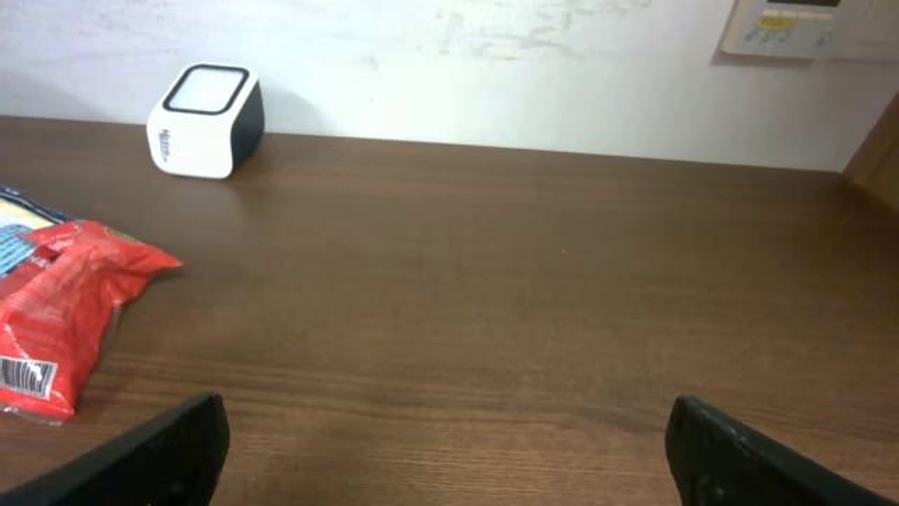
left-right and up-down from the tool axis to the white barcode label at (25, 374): left: 23.2 cm, down: 9.4 cm
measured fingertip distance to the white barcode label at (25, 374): 28.0 cm
